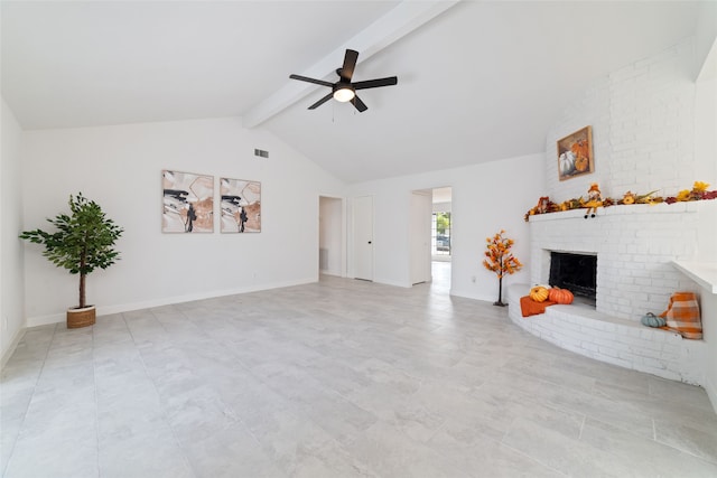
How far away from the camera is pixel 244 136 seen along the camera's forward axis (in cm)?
567

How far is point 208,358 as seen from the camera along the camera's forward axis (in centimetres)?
275

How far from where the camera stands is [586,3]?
2.48 meters

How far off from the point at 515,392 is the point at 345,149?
5064 millimetres

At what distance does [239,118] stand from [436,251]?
9.28 m

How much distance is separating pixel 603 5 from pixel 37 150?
657 centimetres

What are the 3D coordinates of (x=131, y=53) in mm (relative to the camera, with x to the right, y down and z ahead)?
(-2140, -1755, 2660)

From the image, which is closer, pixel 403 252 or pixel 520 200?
pixel 520 200

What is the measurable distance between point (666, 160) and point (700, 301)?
1.31 meters

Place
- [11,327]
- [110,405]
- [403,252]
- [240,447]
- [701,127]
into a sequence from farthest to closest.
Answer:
[403,252] > [11,327] > [701,127] > [110,405] > [240,447]

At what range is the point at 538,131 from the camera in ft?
13.5

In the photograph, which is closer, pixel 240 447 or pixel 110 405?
pixel 240 447

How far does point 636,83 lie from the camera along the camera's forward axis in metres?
2.85

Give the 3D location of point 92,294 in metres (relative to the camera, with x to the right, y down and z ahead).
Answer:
(-3.90, 0.82, 4.14)

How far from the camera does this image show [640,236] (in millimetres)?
2686

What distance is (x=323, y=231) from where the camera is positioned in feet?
27.8

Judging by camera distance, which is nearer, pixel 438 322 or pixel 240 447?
pixel 240 447

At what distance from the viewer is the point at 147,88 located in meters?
3.40

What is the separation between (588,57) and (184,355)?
17.0ft

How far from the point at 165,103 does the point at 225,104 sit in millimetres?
933

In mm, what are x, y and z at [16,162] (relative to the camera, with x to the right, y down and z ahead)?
(-4071, -906, 3354)

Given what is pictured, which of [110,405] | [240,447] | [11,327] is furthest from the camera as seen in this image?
[11,327]

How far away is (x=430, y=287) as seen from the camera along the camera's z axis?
630 centimetres
